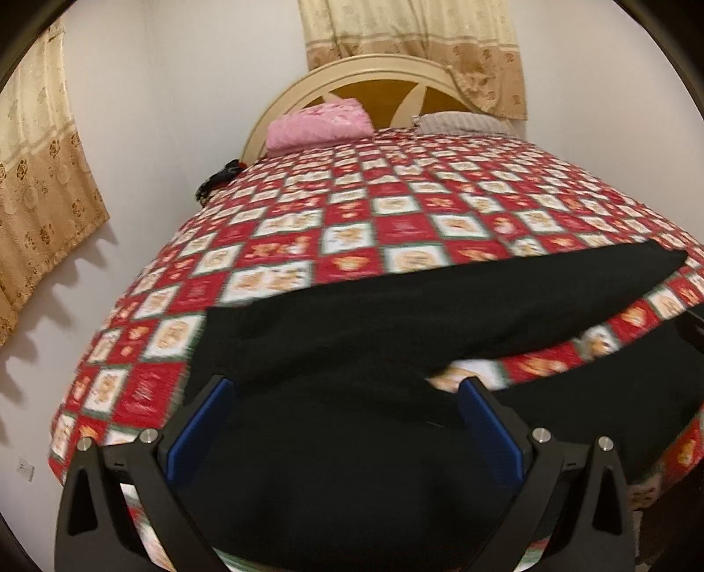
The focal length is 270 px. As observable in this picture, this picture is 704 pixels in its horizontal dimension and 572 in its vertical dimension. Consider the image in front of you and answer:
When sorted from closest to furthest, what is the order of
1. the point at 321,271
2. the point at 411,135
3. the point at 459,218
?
the point at 321,271 → the point at 459,218 → the point at 411,135

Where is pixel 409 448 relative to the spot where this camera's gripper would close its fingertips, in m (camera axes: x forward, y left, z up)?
(0.037, -0.047, -0.070)

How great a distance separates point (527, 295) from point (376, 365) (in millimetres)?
194

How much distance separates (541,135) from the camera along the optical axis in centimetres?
130.6

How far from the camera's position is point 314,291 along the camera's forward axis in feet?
1.052

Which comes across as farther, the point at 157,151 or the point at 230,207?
the point at 157,151

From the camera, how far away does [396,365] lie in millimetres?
223

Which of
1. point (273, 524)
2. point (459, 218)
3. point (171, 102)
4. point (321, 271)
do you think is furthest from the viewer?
point (171, 102)

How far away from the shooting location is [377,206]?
1.603 ft

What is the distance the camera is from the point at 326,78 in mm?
1242

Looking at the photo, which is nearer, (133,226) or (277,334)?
(277,334)

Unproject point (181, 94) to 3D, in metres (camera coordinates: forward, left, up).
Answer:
(1.245, 1.164, 1.477)

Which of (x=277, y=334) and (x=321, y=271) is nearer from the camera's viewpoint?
(x=277, y=334)

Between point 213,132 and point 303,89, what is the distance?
0.699 m

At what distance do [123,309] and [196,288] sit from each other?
203mm

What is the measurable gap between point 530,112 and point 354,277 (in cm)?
205.6

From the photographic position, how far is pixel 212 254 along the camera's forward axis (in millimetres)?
480

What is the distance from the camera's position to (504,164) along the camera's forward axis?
0.669 m

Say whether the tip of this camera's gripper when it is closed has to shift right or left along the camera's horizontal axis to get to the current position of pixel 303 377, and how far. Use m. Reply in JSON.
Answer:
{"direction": "left", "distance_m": 0.036}

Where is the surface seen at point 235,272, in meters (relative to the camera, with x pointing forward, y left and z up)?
(0.419, 0.178, 0.047)

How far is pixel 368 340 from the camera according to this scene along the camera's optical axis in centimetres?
24.7

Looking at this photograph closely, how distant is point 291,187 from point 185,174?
149.2cm

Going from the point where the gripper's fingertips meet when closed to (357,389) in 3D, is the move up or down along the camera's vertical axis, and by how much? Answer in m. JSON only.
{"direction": "down", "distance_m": 0.036}

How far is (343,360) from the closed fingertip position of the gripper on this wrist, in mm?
111

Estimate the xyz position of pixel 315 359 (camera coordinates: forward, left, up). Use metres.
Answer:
(0.241, 0.026, -0.054)

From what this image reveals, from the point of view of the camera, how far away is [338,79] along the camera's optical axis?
1242mm

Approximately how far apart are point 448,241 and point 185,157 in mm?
2033
